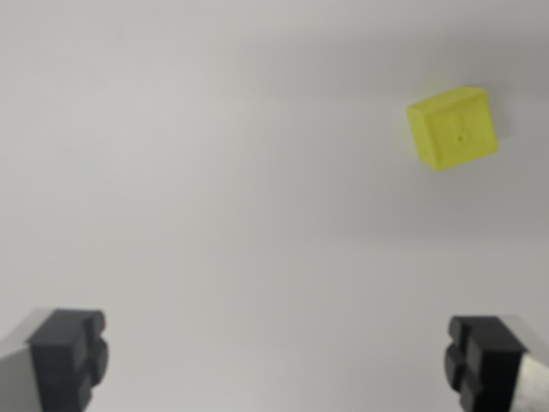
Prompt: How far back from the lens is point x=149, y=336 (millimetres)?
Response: 492 millimetres

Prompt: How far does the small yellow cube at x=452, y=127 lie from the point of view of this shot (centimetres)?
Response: 37.2 centimetres

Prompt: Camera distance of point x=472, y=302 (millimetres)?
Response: 474 millimetres

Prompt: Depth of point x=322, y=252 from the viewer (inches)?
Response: 18.0 inches

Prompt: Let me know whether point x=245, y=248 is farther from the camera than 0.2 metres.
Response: Yes

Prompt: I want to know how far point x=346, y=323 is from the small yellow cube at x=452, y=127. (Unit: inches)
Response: 9.4 inches

